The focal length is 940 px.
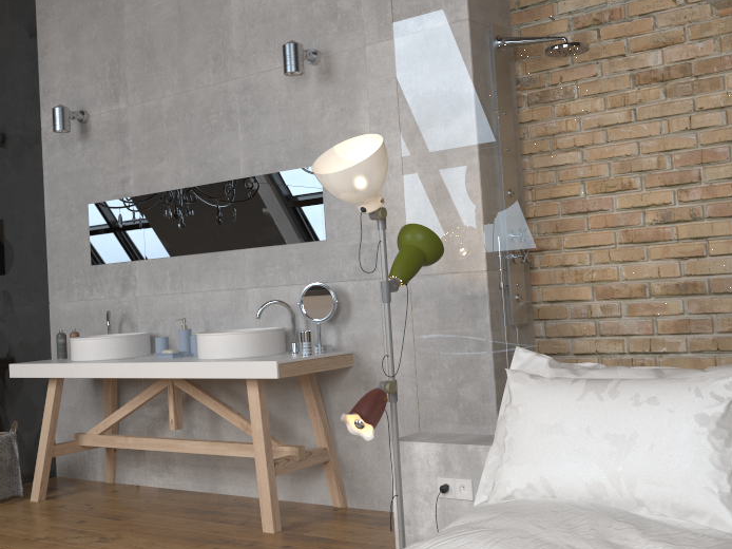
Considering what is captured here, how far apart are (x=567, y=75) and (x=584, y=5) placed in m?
0.24

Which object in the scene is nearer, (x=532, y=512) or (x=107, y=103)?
(x=532, y=512)

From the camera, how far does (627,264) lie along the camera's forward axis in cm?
312

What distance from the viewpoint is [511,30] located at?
3.35 metres

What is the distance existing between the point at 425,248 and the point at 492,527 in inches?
46.6

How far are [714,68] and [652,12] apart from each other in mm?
285

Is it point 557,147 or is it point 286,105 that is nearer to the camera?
point 557,147

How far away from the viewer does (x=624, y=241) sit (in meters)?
3.12

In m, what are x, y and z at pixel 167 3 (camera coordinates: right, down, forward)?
(-1.14, -1.55, 5.31)

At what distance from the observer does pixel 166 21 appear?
17.4ft

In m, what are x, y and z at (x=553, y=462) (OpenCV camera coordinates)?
(0.52, 0.52, 2.60)

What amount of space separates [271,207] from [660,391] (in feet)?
8.97

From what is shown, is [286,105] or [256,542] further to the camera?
[286,105]

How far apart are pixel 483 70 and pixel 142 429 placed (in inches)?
125

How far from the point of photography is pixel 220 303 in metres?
5.10

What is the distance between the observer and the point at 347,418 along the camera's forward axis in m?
3.16

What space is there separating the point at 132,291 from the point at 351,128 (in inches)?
71.8

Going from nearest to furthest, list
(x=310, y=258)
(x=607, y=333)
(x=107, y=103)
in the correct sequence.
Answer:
(x=607, y=333) < (x=310, y=258) < (x=107, y=103)

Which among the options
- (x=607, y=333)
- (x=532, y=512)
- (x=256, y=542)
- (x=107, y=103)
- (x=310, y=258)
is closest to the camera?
(x=532, y=512)

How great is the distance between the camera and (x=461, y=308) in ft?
11.5

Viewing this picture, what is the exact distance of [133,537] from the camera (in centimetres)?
427

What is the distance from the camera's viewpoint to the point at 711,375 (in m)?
2.53

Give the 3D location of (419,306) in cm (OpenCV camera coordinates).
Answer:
(20, 12, 360)
